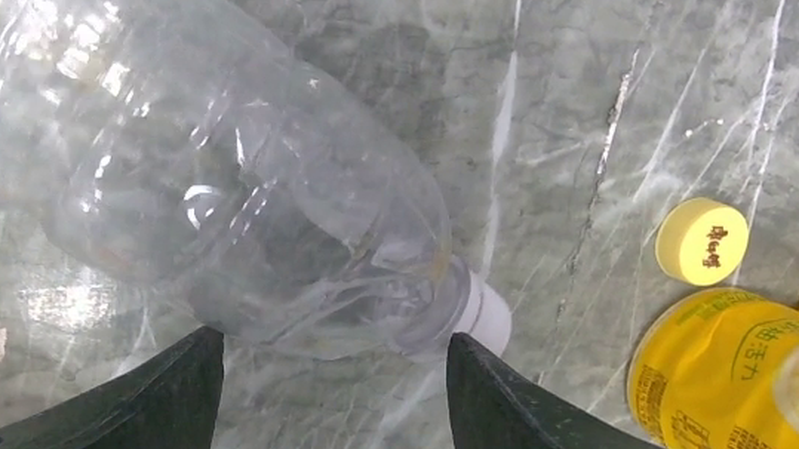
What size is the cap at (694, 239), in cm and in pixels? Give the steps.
Actual span ~ 3.2 cm
Edge pixels: (659, 228), (744, 256)
Span in the image = sqrt((744 - 659)**2 + (256 - 228)**2) = 89 px
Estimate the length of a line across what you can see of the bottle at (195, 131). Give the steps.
Actual span ~ 7.7 cm
Edge pixels: (121, 279), (252, 19)
Span in the image = sqrt((252 - 121)**2 + (279 - 19)**2) = 291 px
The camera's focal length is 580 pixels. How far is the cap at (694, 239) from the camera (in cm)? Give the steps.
Distance from the camera = focal length * actual span / span in the image = 580 * 3.2 / 89 = 20.9 cm
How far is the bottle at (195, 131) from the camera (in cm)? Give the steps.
Distance from the camera = focal length * actual span / span in the image = 580 * 7.7 / 291 = 15.3 cm
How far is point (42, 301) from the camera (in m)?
0.161
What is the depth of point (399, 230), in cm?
16.4
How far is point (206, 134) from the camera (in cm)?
14.5
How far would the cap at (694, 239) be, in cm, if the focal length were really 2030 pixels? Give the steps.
Distance from the camera = focal length * actual span / span in the image = 2030 * 3.2 / 89 = 73.0 cm
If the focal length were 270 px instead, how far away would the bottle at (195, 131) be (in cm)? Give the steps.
Distance from the camera = focal length * actual span / span in the image = 270 * 7.7 / 291 = 7.1 cm
